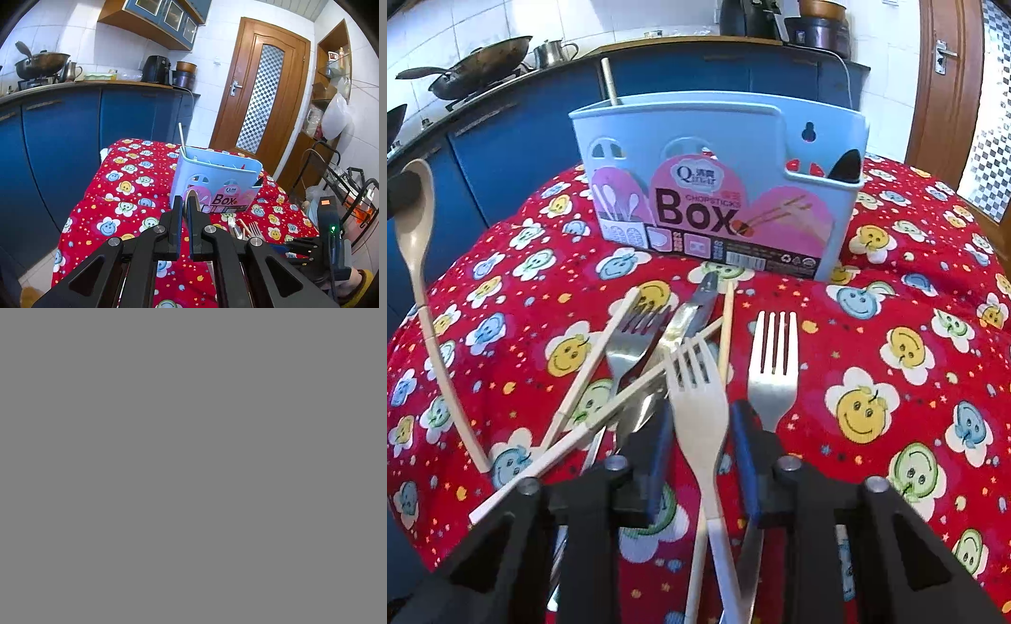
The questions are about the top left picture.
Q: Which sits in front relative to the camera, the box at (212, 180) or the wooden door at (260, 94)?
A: the box
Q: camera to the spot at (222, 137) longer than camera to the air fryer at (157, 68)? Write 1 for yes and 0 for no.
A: 1
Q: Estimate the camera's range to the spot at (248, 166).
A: 32.6 cm
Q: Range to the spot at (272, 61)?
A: 107.9 cm
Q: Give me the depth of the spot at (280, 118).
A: 129.1 cm
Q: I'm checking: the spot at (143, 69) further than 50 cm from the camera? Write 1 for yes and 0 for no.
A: 1
